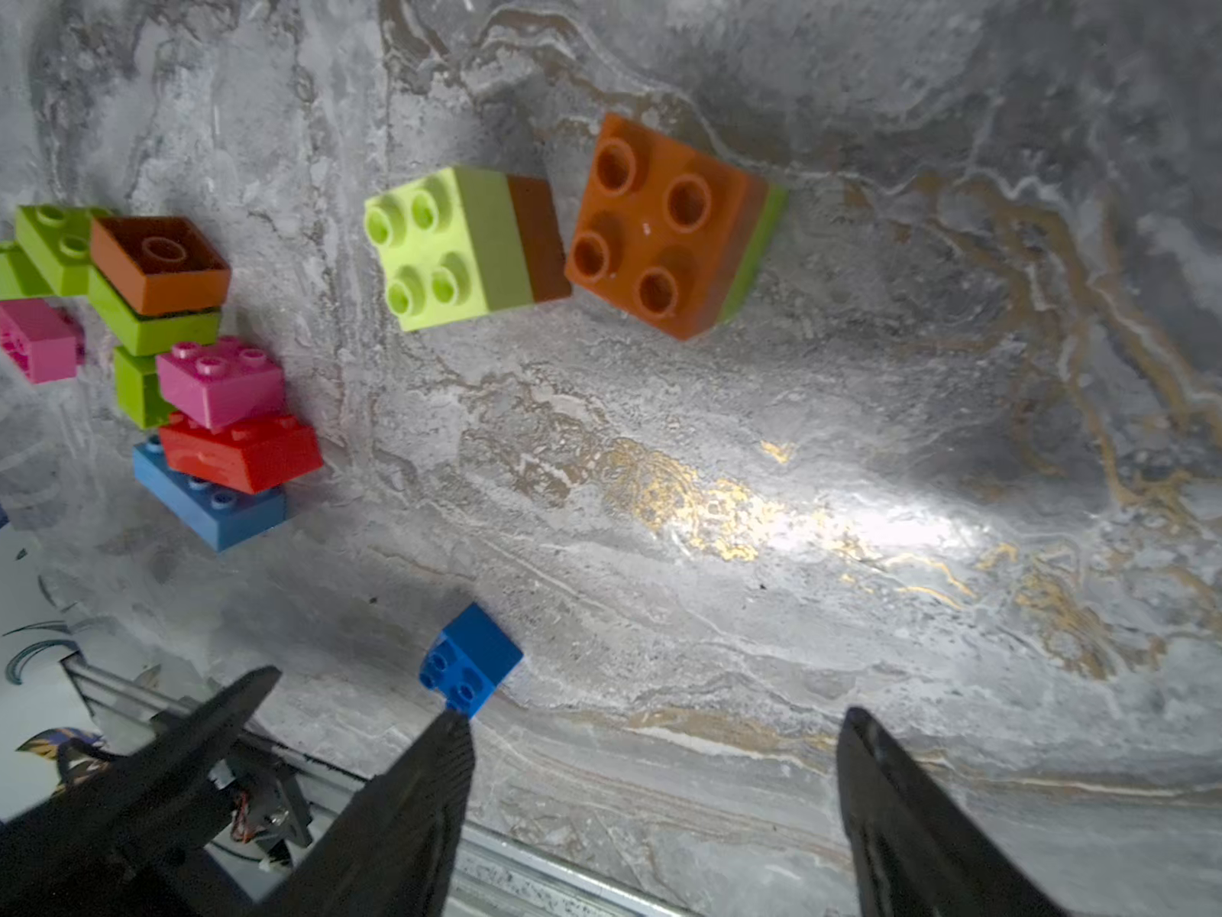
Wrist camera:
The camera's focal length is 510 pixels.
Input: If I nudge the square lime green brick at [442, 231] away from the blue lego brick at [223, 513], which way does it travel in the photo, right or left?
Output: right
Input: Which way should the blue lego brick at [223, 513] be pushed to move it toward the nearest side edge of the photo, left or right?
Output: left
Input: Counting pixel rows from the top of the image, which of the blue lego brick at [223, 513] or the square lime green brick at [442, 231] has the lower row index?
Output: the square lime green brick
